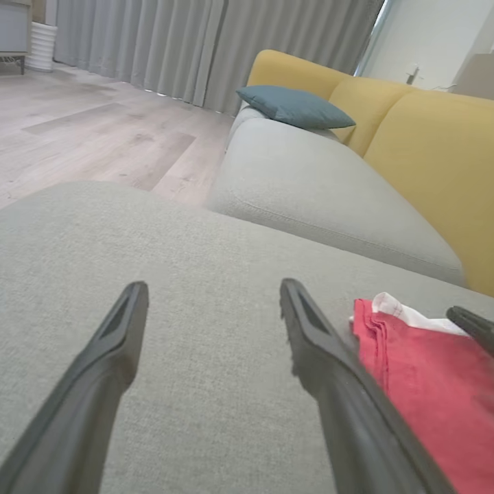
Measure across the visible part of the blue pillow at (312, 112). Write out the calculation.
Actual span ≈ 64.3 cm
Edge pixels: (238, 89), (355, 125)
Span in the image = √((355 − 238)² + (125 − 89)²) = 122 px
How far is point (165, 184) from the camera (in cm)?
148.3
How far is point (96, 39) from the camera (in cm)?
334.6
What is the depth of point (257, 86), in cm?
180.0
